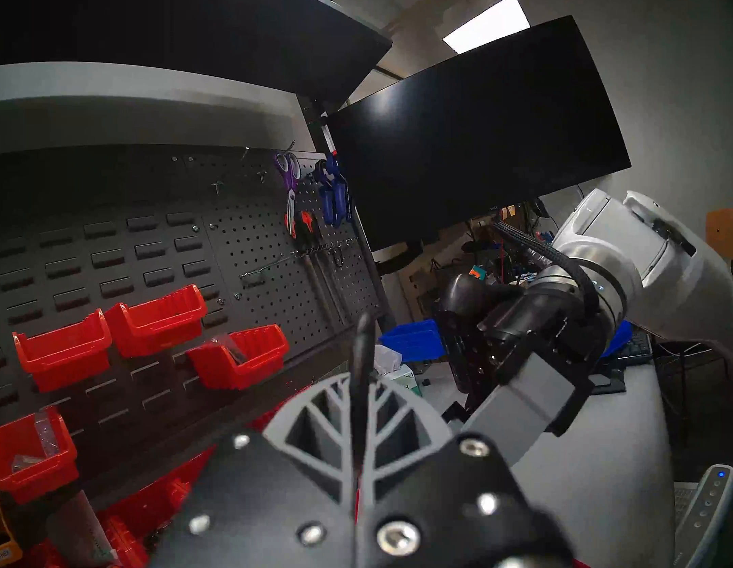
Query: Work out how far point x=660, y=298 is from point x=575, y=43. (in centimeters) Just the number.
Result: 64.6
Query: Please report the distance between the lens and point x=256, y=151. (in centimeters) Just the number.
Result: 78.2
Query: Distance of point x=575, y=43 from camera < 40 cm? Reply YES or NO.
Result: NO.
